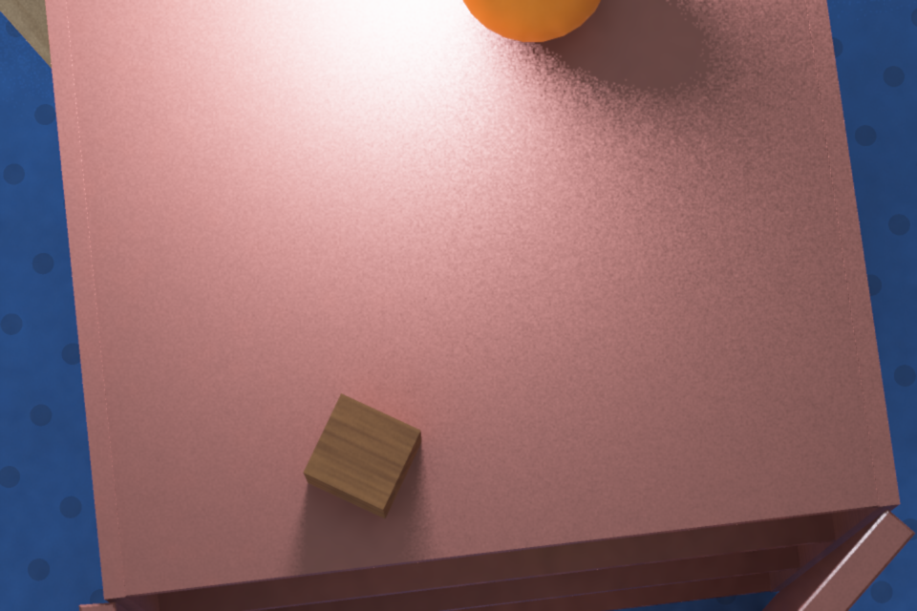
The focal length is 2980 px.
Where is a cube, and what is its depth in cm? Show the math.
Pixel: (363, 455)
Edge pixels: (342, 499), (383, 412)
Apparent size = √((383 − 342)² + (499 − 412)²) = 96 px
Actual size ≈ 3.6 cm
Depth = focal length × actual size ÷ apparent size = 2980 × 3.6 ÷ 96 = 111.8 cm
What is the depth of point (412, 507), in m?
1.141
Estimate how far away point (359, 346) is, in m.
1.152
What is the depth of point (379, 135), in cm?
116.7
